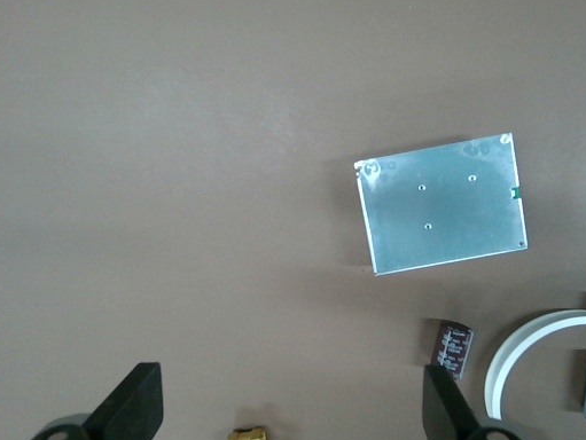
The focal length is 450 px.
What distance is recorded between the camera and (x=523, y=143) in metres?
0.386

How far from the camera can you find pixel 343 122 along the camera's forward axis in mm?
402

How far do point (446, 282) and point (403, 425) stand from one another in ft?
0.493

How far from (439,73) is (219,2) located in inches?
8.15

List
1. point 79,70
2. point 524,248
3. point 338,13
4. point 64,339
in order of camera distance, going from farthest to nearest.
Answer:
point 64,339, point 79,70, point 338,13, point 524,248

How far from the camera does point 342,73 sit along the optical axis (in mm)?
397

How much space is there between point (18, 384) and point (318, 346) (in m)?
0.311

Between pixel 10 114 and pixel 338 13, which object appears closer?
pixel 338 13

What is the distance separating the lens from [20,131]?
0.437 m

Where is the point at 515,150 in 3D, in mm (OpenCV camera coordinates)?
(200, -63, 388)

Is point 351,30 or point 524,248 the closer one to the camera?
point 524,248

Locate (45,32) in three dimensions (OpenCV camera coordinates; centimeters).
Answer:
(-22.8, -17.3, 42.3)

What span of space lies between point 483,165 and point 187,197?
266mm

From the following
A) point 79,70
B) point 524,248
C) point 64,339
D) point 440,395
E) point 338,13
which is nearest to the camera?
point 440,395

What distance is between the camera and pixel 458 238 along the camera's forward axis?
1.196ft

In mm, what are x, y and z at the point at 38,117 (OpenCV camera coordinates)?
(-240, -97, 433)

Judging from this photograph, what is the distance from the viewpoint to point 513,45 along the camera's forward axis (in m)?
0.377

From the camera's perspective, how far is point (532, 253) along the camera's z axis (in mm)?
397

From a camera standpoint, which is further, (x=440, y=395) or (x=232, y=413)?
(x=232, y=413)

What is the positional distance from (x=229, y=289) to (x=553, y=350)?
0.314 m

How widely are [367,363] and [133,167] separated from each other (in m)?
0.292

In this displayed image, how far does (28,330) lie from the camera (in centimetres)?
46.1

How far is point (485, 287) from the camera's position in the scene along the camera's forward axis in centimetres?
40.6
